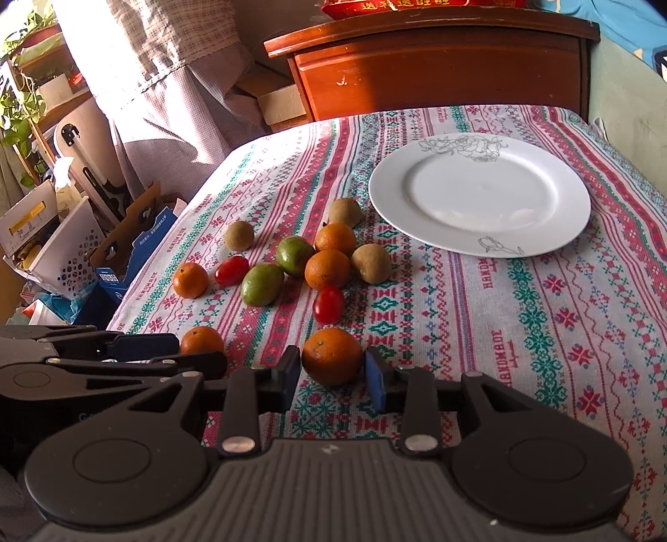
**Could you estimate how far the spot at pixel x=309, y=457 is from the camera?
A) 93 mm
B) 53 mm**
B

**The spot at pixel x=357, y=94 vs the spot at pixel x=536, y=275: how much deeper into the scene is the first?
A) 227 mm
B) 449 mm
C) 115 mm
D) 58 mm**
A

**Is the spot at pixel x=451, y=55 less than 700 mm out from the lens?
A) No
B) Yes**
B

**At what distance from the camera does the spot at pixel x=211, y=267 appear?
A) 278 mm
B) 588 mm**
A

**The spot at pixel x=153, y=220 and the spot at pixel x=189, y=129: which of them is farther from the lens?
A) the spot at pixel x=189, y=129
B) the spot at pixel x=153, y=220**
B

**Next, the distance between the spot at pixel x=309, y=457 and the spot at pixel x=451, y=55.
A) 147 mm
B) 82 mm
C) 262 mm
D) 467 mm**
D

